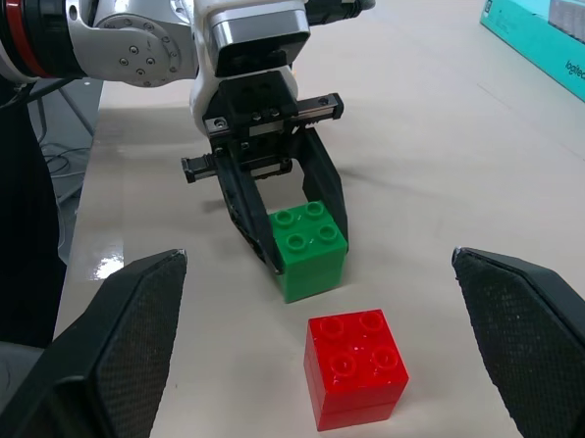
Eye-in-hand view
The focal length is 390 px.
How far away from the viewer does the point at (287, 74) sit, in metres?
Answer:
0.195 metres
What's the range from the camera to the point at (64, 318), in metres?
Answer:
0.185 metres
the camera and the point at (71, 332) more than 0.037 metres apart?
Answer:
Yes
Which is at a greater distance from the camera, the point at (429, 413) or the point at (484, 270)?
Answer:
The point at (429, 413)
